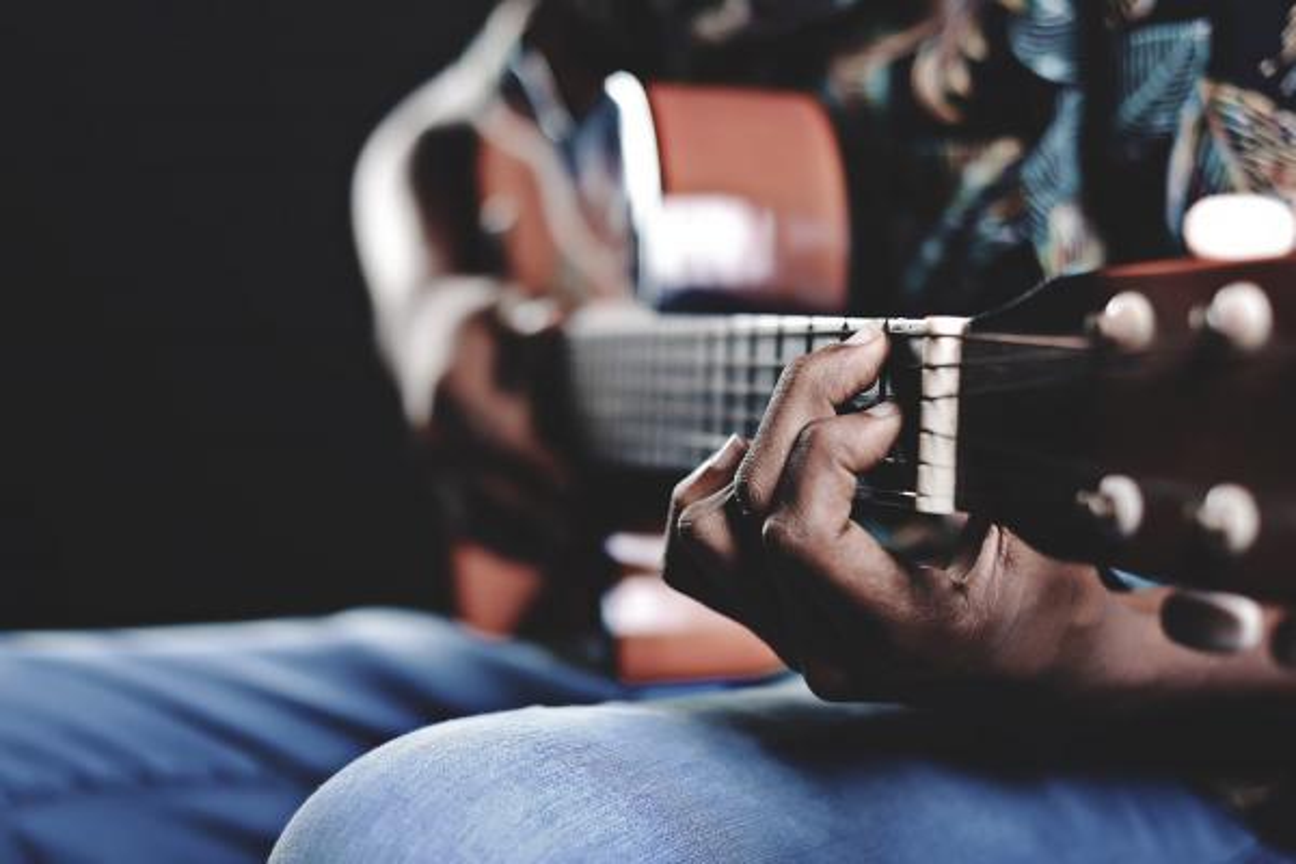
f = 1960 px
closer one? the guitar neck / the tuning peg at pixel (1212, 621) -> tuning peg
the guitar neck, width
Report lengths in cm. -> 5
